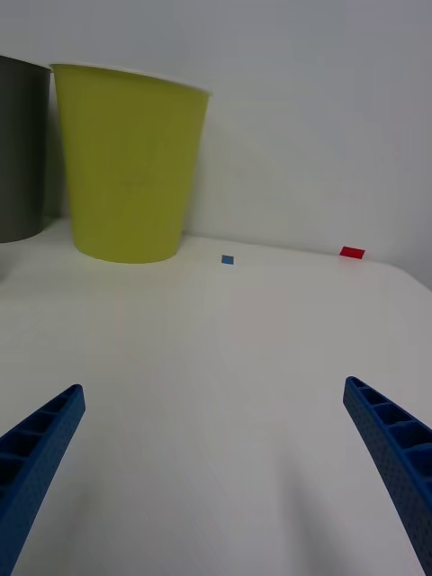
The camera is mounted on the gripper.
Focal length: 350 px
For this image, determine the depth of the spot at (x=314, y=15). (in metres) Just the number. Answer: 0.501
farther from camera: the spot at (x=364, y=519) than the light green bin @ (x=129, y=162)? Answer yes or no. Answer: no
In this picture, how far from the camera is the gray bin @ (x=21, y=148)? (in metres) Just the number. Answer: 0.456
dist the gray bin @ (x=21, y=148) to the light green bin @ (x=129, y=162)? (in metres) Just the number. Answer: 0.154
